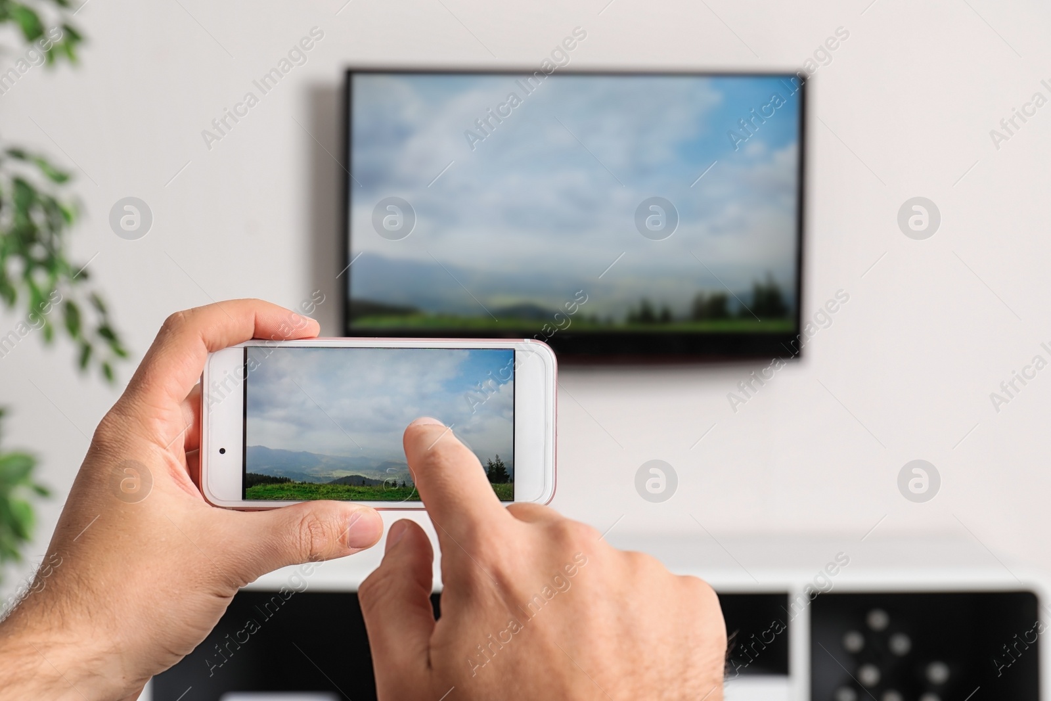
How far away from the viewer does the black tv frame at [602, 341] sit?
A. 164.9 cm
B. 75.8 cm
A
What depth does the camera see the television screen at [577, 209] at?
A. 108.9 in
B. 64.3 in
B
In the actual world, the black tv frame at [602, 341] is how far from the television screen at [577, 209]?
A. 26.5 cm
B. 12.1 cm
A
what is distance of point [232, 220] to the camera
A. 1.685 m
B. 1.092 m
A
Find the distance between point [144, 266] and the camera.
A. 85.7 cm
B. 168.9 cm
B
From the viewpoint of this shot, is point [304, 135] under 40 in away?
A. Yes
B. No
B
